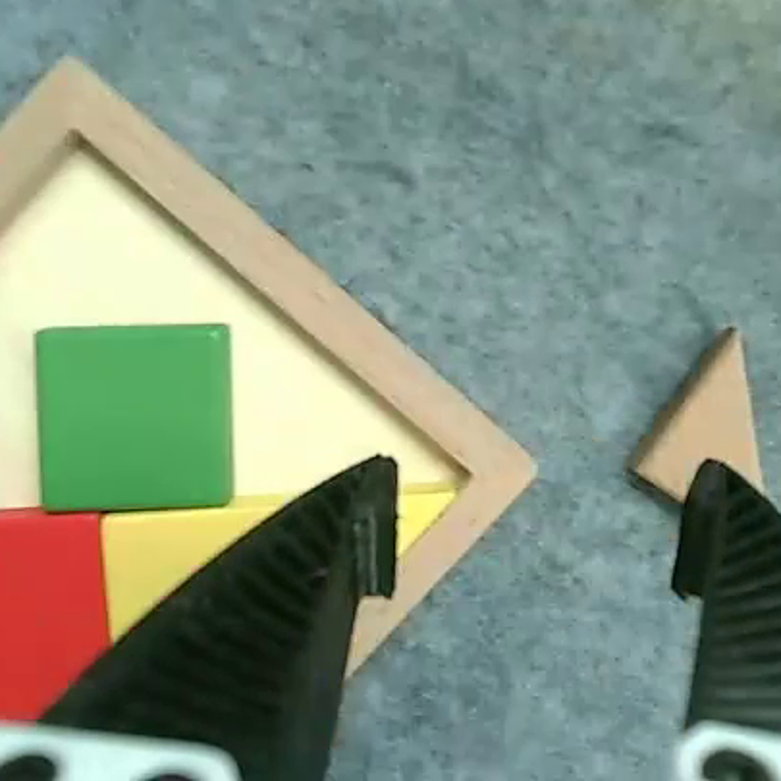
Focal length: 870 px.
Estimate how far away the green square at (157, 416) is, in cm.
15.9
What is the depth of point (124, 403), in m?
0.17
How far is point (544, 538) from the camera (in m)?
0.18
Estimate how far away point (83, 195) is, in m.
0.17
